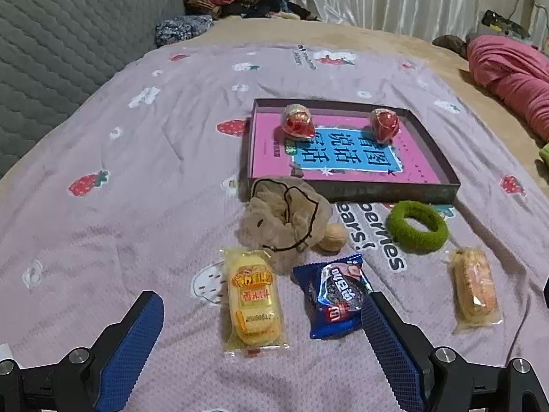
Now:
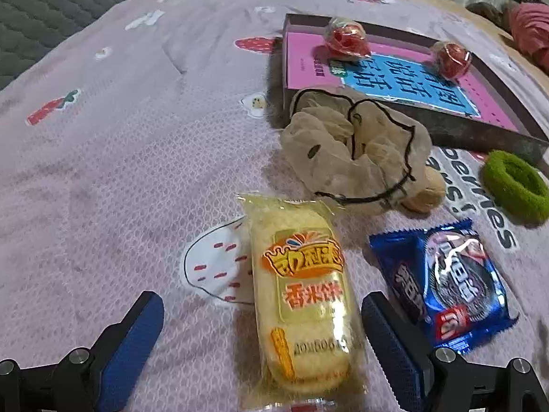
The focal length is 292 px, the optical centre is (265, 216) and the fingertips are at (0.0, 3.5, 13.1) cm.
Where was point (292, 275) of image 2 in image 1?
[246, 287]
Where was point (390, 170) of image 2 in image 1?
[300, 231]
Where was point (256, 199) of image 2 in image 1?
[230, 251]
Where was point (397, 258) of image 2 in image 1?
[308, 279]
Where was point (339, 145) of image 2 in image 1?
[275, 217]
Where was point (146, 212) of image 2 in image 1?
[170, 259]
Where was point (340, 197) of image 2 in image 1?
[273, 247]
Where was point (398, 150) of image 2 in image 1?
[307, 218]
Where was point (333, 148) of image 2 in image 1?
[272, 219]
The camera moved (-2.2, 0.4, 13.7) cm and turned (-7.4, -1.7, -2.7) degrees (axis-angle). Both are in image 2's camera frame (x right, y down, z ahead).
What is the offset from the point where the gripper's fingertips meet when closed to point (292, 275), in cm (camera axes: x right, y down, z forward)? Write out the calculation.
Same point in image 1: (246, 287)
Lens distortion: small
Corrected for the turn = (246, 287) rotated by (7.4, 1.7, 2.7) degrees = (253, 247)
Shift in x = 253 - 292 = -39 px
Pixels from centre = 253 - 265 = -12 px
Depth = (focal length * move right - pixels from centre * move ahead) / shift = (292 * (-2.2) - (-12) * 13.7) / (-39) = (-642.4 - (-164.4)) / (-39) = -478 / (-39) = 12.3 cm
Right of the camera = (x - centre x) * depth / focal length = (292 - 265) * 12.3 / 292 = 1.1 cm
Down from the camera = (y - centre y) * depth / focal length = (275 - 216) * 12.3 / 292 = 2.5 cm
Offset = (right, down, depth) - fingertips = (1.1, 2.5, 12.3) - (0.0, 3.5, 13.1) = (1.1, -1.0, -0.8) cm
Between the fingers? maybe
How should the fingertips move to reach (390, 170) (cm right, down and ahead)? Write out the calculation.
Same point in image 1: (300, 231)
Lens distortion: too large to triangulate
Depth ~ 13.9 cm
Right of the camera ~ 6.4 cm
Down from the camera ~ -2.3 cm
Offset = (right, down, depth) - fingertips = (6.4, -2.3, 13.9) - (0.0, 3.5, 13.1) = (6.4, -5.8, 0.8) cm
Between the fingers? no
